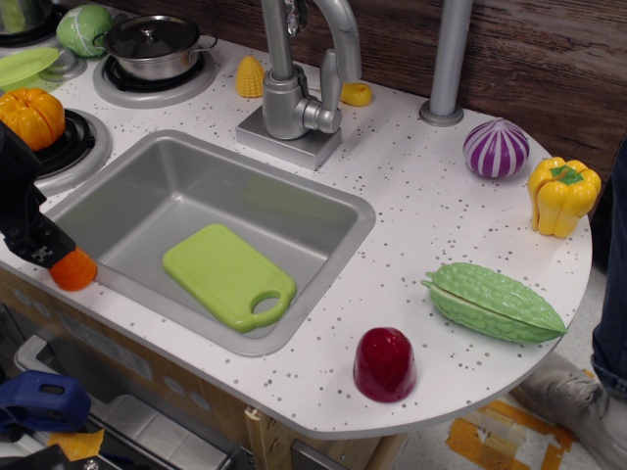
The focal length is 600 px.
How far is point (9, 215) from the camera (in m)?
0.369
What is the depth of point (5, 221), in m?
0.368
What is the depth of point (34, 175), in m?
0.379
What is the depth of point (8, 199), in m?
0.375
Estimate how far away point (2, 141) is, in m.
0.348
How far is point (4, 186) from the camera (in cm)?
37.0
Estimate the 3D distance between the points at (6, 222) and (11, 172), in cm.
3.1
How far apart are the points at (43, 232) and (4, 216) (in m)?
0.024
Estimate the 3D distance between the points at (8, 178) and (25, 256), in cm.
5.2
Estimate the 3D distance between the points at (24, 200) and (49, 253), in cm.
3.7
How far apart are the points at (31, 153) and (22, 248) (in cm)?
6.1
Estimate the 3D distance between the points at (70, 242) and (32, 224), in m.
0.033
